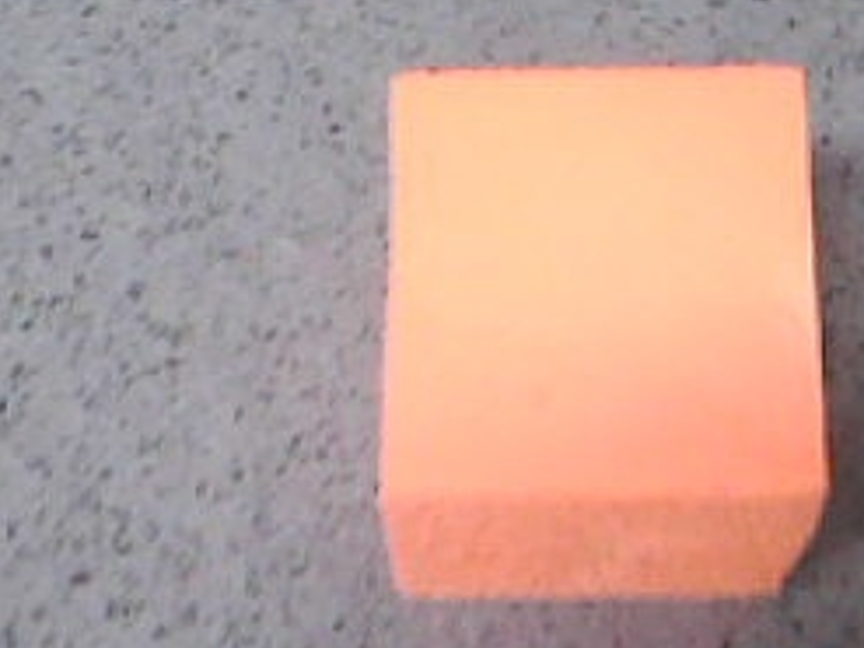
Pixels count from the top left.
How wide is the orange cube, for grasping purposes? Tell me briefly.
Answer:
For the orange cube, the width is 5.7 cm.
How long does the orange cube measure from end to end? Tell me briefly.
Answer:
A ruler laid along the orange cube would read about 8.1 cm.
